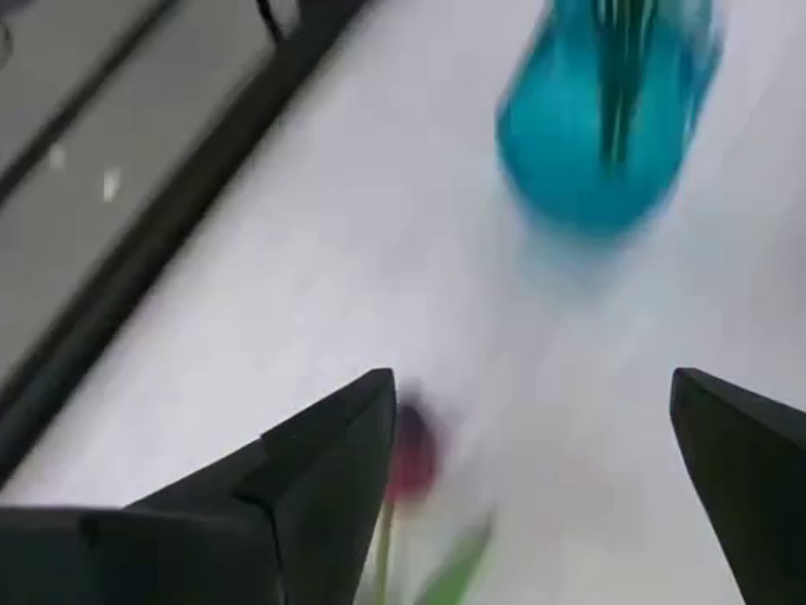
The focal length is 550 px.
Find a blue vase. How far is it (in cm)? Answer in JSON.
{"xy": [601, 106], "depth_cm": 17.4}
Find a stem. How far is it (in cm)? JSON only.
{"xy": [385, 560], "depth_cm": 23.7}
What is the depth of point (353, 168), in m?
0.29
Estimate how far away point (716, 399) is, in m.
0.09
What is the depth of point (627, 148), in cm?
17.9
